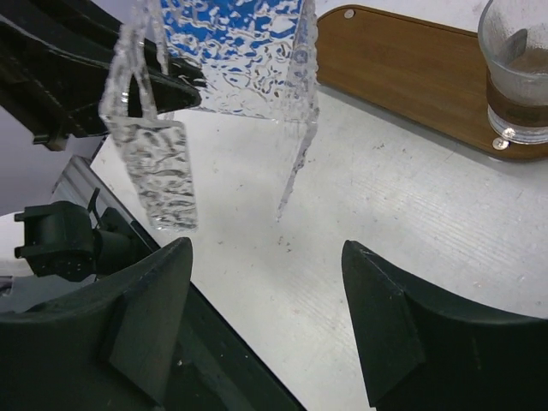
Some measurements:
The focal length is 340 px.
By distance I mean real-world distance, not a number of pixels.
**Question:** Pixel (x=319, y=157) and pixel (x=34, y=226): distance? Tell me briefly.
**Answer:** About 0.340 m.

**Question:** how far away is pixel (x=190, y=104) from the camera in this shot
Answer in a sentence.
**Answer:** I'd say 0.221 m.

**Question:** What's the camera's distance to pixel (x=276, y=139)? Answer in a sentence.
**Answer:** Pixel (x=276, y=139) sits about 0.436 m away.

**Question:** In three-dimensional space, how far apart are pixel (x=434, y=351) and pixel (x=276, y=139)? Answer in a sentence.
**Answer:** I'd say 0.388 m.

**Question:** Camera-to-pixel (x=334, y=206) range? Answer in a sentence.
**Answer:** It's about 0.373 m away.

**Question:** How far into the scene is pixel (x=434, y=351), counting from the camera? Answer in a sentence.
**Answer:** It's roughly 0.066 m from the lens.

